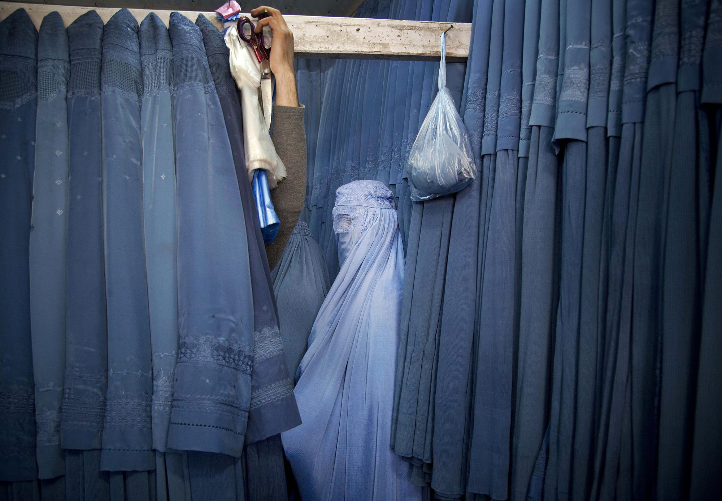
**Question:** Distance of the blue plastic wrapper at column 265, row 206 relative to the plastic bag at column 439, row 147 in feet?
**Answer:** About 1.5 ft

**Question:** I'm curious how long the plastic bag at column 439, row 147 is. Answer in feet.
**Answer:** About 1.3 ft

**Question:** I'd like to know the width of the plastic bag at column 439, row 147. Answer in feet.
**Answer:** About 0.5 ft

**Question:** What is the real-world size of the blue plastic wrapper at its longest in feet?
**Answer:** About 0.6 ft

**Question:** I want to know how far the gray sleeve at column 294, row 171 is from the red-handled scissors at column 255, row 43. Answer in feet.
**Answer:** About 1.1 ft

